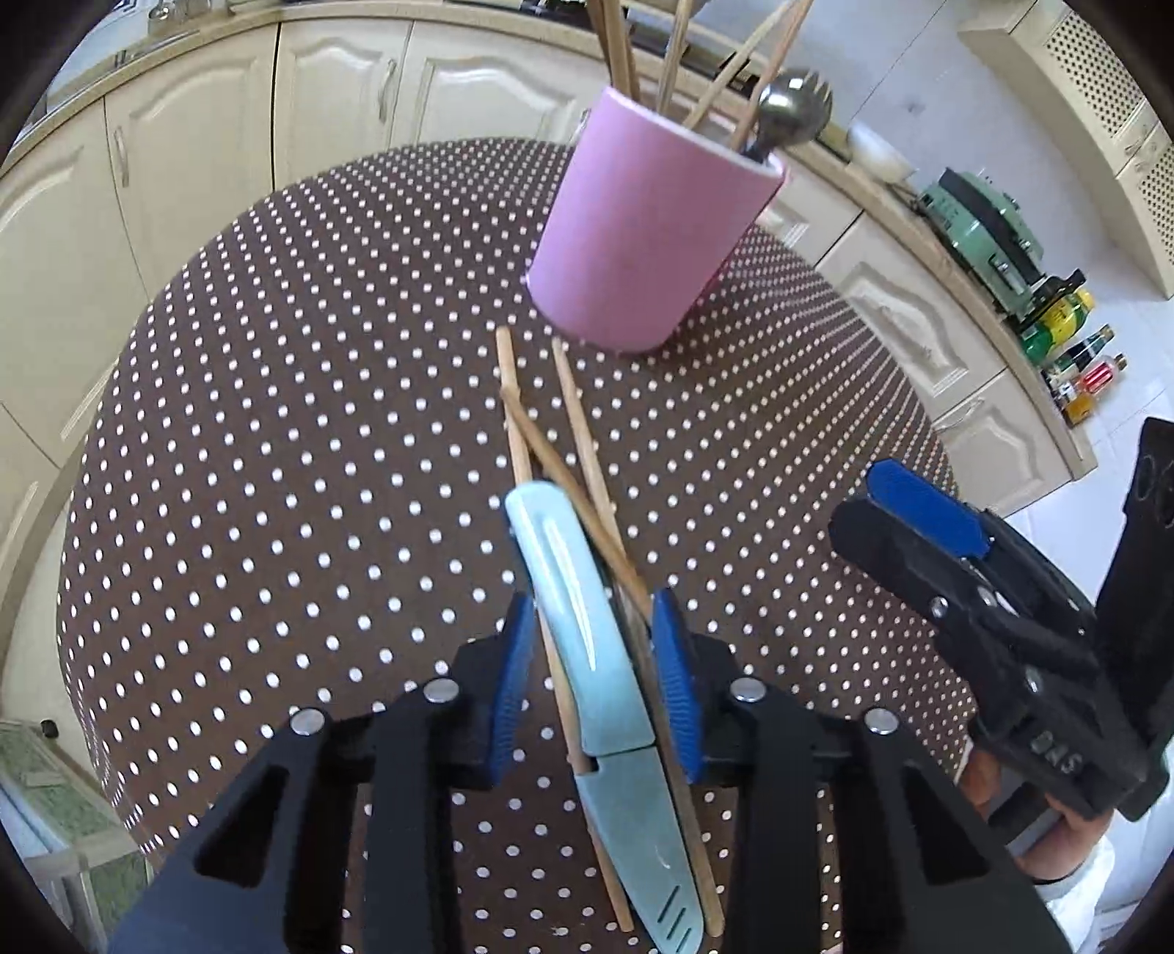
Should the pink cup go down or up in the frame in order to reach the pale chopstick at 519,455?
Down
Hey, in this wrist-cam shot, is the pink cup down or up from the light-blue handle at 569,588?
Up
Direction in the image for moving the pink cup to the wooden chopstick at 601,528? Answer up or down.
Down
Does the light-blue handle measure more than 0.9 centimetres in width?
Yes
